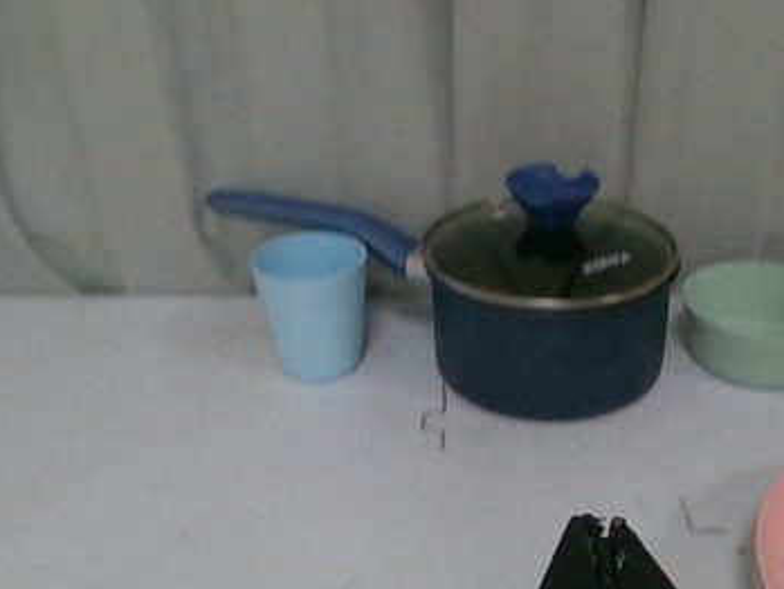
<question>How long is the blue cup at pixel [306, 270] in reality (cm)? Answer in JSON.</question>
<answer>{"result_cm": 10.2}</answer>
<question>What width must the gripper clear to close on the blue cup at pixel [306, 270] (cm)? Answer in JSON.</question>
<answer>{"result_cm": 6.3}</answer>
